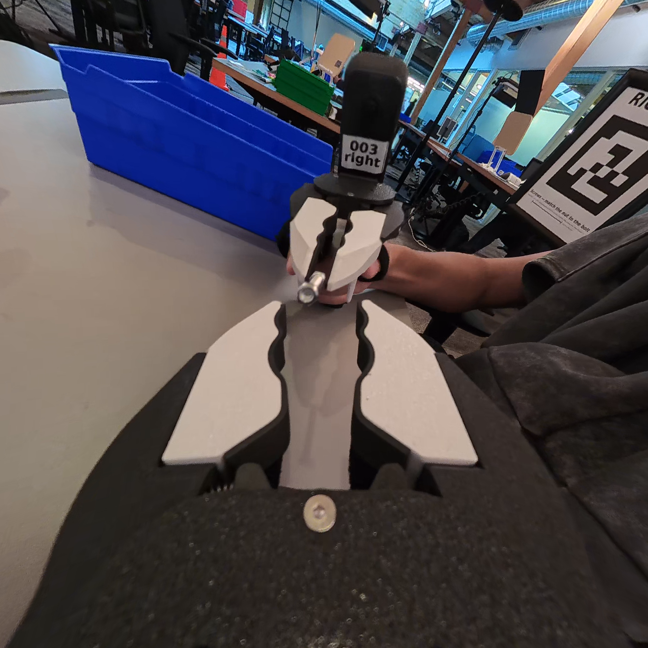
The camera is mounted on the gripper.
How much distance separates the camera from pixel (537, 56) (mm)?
4333 mm.
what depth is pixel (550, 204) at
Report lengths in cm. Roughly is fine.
65 cm.
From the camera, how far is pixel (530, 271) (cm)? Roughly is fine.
40 cm.
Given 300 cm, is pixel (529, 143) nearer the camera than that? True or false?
False.
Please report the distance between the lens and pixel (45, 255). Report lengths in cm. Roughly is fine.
22 cm.
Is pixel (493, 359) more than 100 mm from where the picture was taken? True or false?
True.
